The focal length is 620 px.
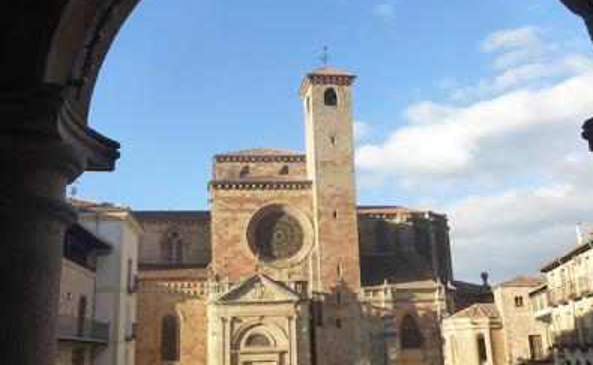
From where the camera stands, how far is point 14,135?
259 cm

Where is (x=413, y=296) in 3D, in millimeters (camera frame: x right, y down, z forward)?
(7538, 7362, 39629)

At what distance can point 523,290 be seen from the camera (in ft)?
124

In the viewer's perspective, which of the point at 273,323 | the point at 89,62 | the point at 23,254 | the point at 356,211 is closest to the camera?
the point at 23,254

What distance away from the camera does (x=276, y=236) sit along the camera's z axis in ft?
134

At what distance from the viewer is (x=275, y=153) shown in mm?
45544

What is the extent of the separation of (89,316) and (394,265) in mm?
23871

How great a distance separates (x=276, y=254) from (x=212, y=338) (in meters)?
7.58

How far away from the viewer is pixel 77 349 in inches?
912

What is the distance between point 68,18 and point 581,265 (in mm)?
27316

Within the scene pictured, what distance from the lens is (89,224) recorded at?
2677 centimetres

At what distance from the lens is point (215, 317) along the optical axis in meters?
35.5

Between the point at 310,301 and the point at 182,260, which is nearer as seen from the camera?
the point at 310,301

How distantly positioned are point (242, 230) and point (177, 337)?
7.65 meters

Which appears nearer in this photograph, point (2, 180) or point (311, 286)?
point (2, 180)

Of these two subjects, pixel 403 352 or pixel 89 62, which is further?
pixel 403 352

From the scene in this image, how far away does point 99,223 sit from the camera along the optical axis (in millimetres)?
27314

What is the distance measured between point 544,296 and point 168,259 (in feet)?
81.0

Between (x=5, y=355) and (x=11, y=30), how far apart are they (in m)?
1.37

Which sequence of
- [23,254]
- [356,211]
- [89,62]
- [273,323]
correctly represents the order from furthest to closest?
[356,211] → [273,323] → [89,62] → [23,254]

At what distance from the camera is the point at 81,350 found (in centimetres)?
2377

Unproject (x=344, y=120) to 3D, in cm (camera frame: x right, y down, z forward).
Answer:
(333, -425, 4304)

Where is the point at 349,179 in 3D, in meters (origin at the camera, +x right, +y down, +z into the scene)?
(3.52, -0.18, 41.50)
